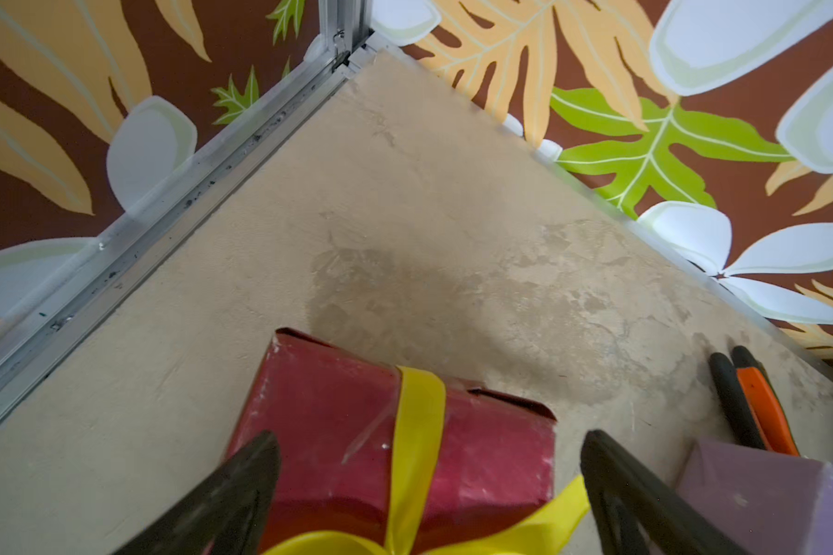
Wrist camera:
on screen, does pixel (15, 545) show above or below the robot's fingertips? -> below
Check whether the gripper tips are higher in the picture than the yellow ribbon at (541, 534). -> yes
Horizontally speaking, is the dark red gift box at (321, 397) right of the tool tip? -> no
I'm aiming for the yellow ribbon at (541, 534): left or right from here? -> right
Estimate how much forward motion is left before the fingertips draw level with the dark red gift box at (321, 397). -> roughly 2.5 cm
